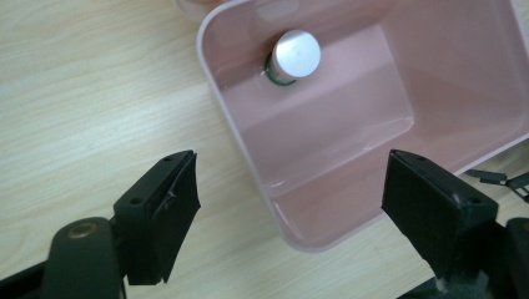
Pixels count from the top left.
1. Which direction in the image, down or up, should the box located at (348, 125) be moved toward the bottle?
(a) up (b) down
a
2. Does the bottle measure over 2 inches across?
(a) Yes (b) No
b
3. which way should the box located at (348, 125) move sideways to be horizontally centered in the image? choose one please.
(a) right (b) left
b
